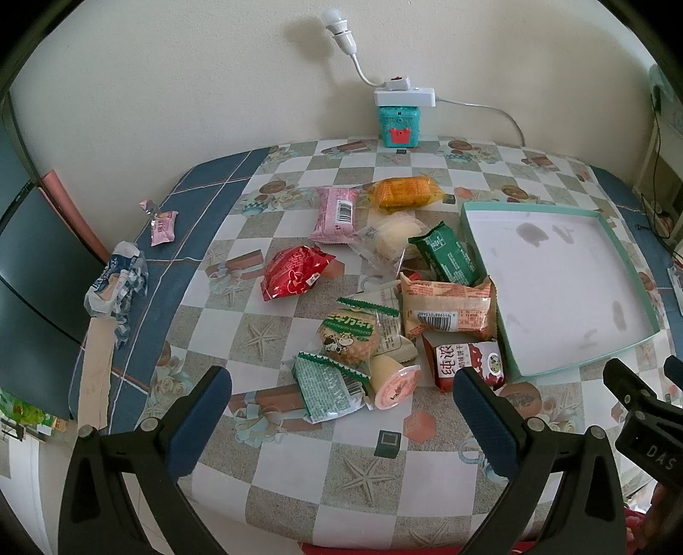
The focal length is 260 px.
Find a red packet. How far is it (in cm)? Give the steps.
Position in the image: (295, 271)
Endpoints: (293, 247), (302, 293)
Size in pixels = sqrt((302 - 293)^2 + (293 - 247)^2) = 47 px
Actual size: about 5.3 cm
Depth = focal length * actual size / size in pixels = 260 * 5.3 / 47 = 29.3 cm
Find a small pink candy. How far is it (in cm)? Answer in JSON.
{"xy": [162, 224], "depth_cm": 39.9}
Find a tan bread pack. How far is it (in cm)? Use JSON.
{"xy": [448, 310], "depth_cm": 21.6}
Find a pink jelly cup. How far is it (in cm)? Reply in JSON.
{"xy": [395, 382], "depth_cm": 19.6}
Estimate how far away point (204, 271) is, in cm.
35.1
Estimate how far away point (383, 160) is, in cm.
43.7
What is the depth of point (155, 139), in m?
0.525
